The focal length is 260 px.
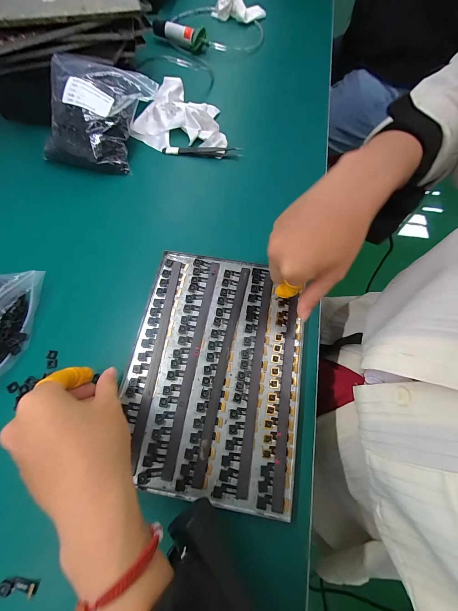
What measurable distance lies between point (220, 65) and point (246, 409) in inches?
27.03

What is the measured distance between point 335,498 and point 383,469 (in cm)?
16.6

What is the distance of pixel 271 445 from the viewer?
0.246 metres

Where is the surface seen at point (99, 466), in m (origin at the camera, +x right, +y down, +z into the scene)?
(-0.081, 0.100, 0.161)

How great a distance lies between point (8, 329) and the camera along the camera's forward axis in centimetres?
28.6

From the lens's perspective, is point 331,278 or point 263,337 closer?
point 331,278

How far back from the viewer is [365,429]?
0.708 feet

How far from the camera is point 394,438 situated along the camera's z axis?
0.185 metres

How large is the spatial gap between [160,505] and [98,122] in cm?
45.7

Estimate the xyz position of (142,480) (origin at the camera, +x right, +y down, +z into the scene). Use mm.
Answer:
(-79, 158, 234)

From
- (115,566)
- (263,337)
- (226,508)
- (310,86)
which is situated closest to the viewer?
(115,566)

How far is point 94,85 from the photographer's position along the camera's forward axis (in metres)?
0.360

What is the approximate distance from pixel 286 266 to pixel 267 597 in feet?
0.831

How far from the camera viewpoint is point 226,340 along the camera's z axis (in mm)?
286

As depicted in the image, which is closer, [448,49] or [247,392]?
[247,392]

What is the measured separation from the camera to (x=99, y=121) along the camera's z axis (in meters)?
0.354

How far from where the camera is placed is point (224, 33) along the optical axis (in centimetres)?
58.8

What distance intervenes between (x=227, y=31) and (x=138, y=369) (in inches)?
29.83

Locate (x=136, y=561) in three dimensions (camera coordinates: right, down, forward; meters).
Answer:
(-0.049, 0.135, 0.136)

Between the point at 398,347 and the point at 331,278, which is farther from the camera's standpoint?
the point at 331,278

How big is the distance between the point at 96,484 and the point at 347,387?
25.0 centimetres

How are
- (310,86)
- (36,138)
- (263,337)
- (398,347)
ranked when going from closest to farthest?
(398,347) < (263,337) < (36,138) < (310,86)

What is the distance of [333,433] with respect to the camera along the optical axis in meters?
0.294
